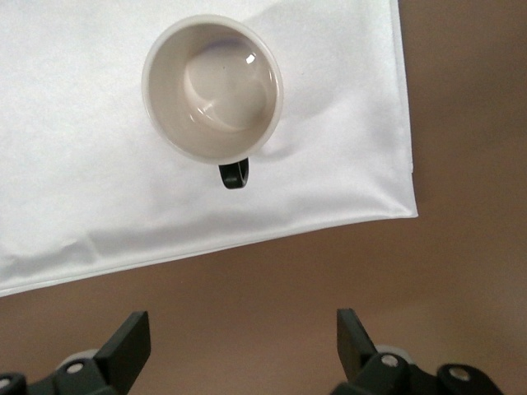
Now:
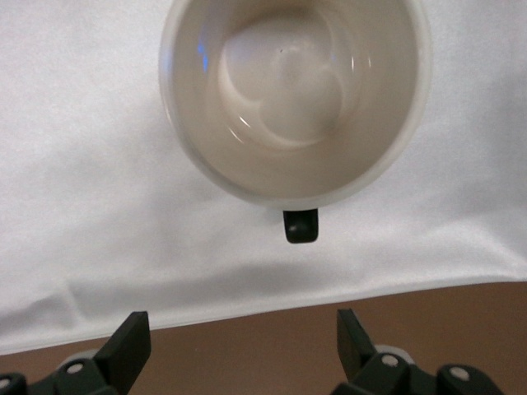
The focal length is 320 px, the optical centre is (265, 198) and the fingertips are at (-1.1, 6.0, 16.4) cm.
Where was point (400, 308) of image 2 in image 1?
[320, 242]
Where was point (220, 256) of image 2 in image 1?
[193, 208]
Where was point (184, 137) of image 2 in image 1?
[162, 125]
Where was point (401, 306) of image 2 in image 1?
[320, 240]
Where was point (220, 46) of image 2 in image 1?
[183, 66]
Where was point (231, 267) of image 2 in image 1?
[202, 215]
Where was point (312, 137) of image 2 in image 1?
[247, 123]
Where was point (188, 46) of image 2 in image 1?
[158, 72]
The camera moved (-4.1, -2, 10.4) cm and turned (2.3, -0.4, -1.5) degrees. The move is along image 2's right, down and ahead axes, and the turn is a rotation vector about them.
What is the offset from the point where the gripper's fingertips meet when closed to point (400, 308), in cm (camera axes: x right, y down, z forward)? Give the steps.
Match in image 1: (320, 242)
Lens distortion: small
Corrected for the turn = (320, 242) rotated by (-2.3, 0.4, 1.5) degrees = (321, 257)
Parallax in x = 321 − 400 = -79 px
Pixels from centre = 321 − 265 = 56 px
Depth = (focal length × move right − pixels from centre × move ahead) ÷ parallax = (320 × (-4.1) − 56 × 10.4) ÷ (-79) = (-1312 − 582.4) ÷ (-79) = -1894.4 ÷ (-79) = 24.0 cm
Right of the camera = (x − centre x) × depth ÷ focal length = (400 − 265) × 24.0 ÷ 320 = 10.1 cm
Down from the camera = (y − centre y) × depth ÷ focal length = (308 − 198) × 24.0 ÷ 320 = 8.2 cm
From the fingertips = (right, down, depth) − fingertips = (10.1, 8.2, 24.0) − (-1.1, 6.0, 16.4) = (11.2, 2.2, 7.6) cm
Would the fingertips close on that exact spot? no
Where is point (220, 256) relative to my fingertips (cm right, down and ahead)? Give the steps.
Match in image 1: (193, 208)
Lens distortion: small
Corrected for the turn = (193, 208) rotated by (-2.3, 0.4, 1.5) degrees = (195, 219)
Parallax in y = 219 − 256 = -37 px
Pixels from centre = 219 − 198 = 21 px
Depth = (focal length × move down − pixels from centre × move ahead) ÷ parallax = (320 × (-2) − 21 × 10.4) ÷ (-37) = (-640 − 218.4) ÷ (-37) = -858.4 ÷ (-37) = 23.2 cm
Right of the camera = (x − centre x) × depth ÷ focal length = (220 − 265) × 23.2 ÷ 320 = -3.3 cm
Down from the camera = (y − centre y) × depth ÷ focal length = (256 − 198) × 23.2 ÷ 320 = 4.2 cm
From the fingertips = (right, down, depth) − fingertips = (-3.3, 4.2, 23.2) − (-1.1, 6.0, 16.4) = (-2.2, -1.8, 6.8) cm
Would the fingertips close on that exact spot? no
